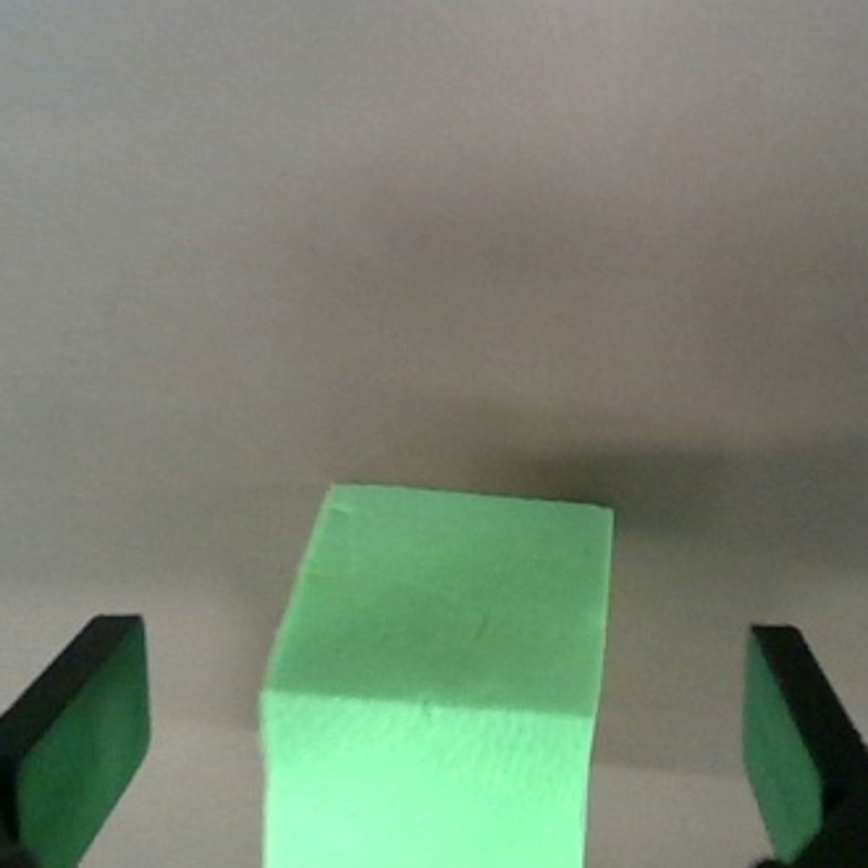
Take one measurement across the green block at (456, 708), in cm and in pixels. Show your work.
Actual size ~ 5.5 cm
Endpoints: (263, 691), (593, 721)
Apparent size = sqrt((593 - 263)**2 + (721 - 691)**2) = 331 px
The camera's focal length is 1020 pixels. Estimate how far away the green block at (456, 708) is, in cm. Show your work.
Depth = focal length * actual size / apparent size = 1020 * 5.5 / 331 = 16.9 cm
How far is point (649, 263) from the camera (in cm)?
19.0
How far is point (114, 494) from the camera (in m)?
0.224
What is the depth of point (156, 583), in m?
0.234
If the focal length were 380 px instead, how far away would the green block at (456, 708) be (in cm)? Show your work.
Depth = focal length * actual size / apparent size = 380 * 5.5 / 331 = 6.3 cm
